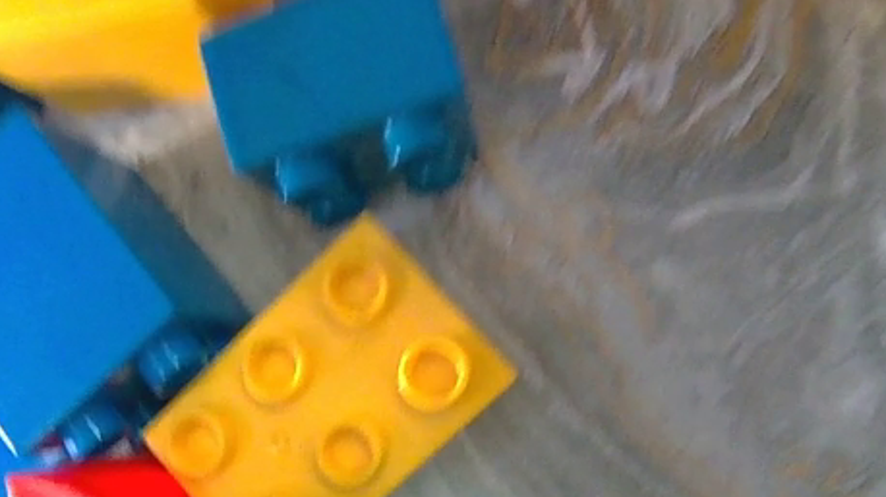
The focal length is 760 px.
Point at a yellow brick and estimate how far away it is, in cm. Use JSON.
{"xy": [347, 383], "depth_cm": 10.7}
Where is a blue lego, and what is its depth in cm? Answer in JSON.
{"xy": [339, 93], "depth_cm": 9.6}
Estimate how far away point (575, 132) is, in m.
0.120
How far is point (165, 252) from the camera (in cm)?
11.4
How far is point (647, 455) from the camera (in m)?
0.117
